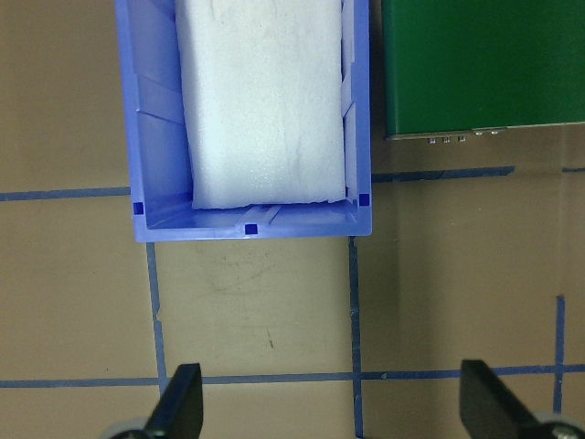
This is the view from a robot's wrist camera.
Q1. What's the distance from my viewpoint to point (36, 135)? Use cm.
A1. 49

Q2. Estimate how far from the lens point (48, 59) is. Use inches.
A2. 19

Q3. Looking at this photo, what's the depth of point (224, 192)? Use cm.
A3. 46

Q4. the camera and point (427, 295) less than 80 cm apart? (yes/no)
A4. yes

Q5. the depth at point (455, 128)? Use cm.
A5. 40

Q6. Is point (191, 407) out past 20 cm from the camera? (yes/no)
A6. no

